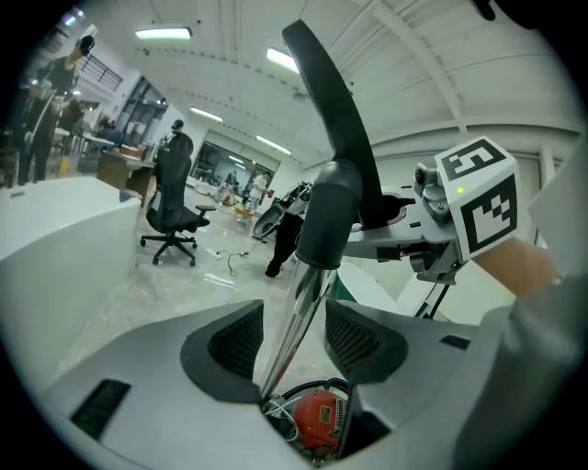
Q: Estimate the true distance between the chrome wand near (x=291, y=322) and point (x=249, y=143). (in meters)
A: 5.69
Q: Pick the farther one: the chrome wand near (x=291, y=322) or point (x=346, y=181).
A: chrome wand near (x=291, y=322)
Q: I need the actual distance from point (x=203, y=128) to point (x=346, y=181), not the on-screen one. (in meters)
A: 6.51
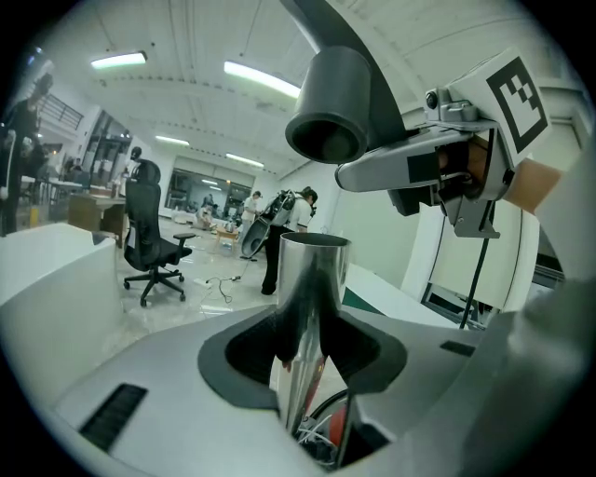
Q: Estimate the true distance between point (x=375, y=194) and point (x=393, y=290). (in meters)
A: 1.37
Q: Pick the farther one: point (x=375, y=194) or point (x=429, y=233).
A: point (x=375, y=194)
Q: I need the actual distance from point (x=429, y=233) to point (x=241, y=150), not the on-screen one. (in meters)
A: 4.92
